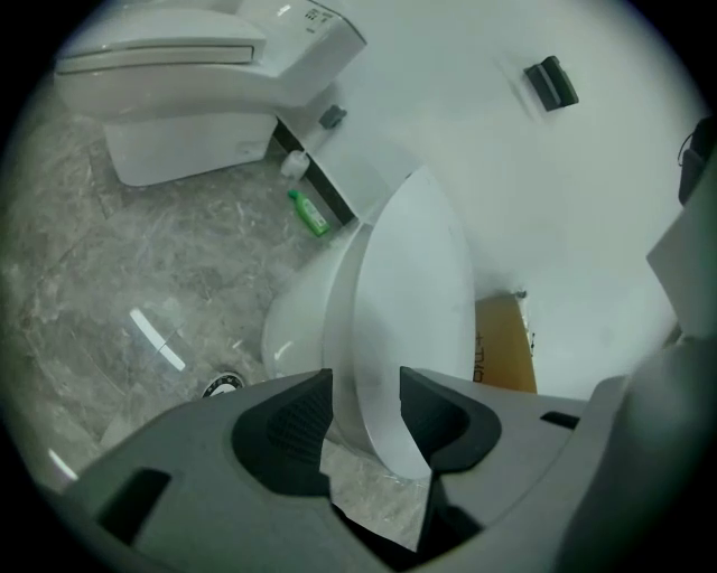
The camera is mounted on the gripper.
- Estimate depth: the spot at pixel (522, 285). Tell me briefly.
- I'd estimate 67.7cm.
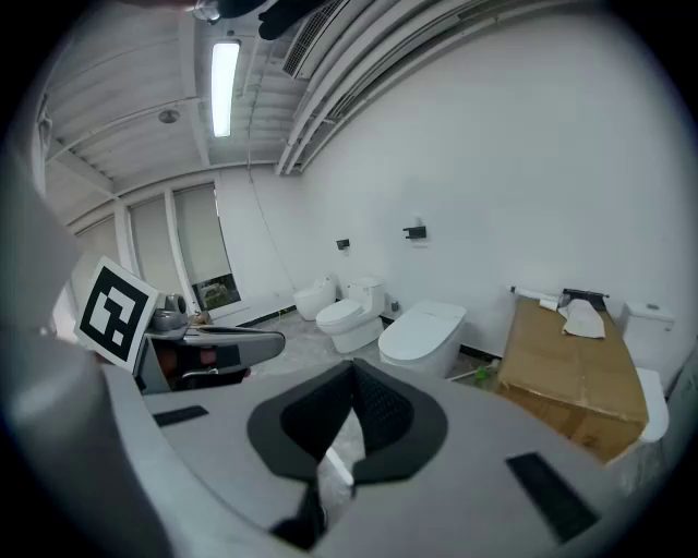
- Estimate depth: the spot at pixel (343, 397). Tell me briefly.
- I'd estimate 9.0cm.
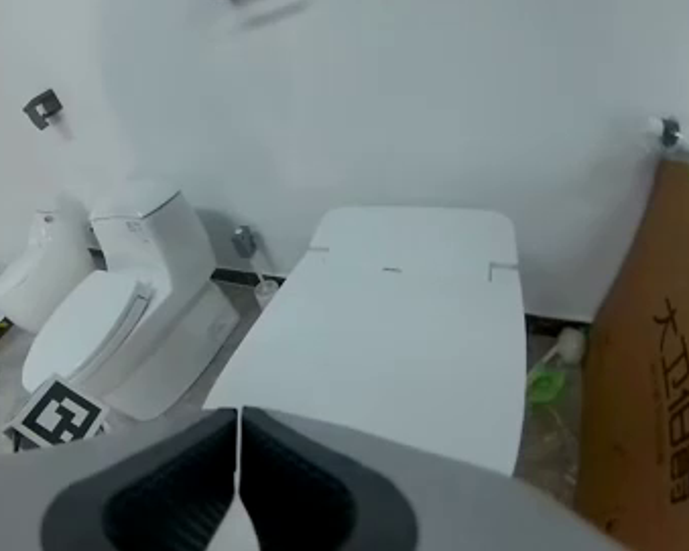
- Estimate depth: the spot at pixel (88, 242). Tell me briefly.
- I'd estimate 155.3cm.
